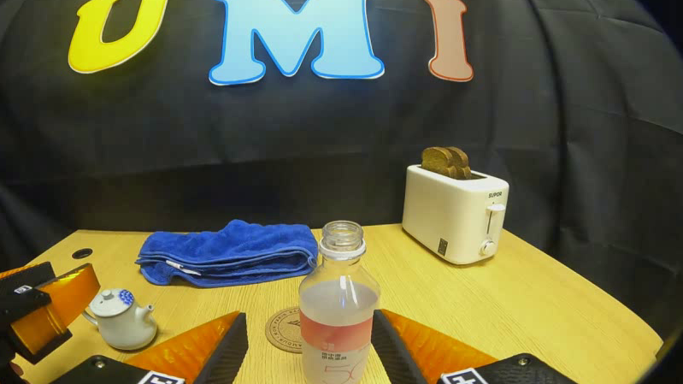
- Roughly how far is the white toaster at pixel 454,213 from the surface at 516,241 in the actual scene (cm)? Reply in plain English.
- It comes to 25.3 cm.
- Roughly how far is the folded blue towel at pixel 228,252 from the round brown coaster at pixel 284,328 in the actual scene (cm)? Reply in plain English.
- It comes to 19.6 cm.
- Roughly how far is the surface at 187,276 from the surface at 265,307 in the actual scene (cm)? Reply in plain English.
- It comes to 14.5 cm.
- Roughly how far is the surface at 446,160 from the surface at 512,147 in the actual scene (cm)? Reply in plain English.
- It comes to 35.2 cm.
- Roughly how far is the surface at 468,220 from the surface at 127,336 in the actual scene (cm)? Reply in plain English.
- It comes to 52.8 cm.
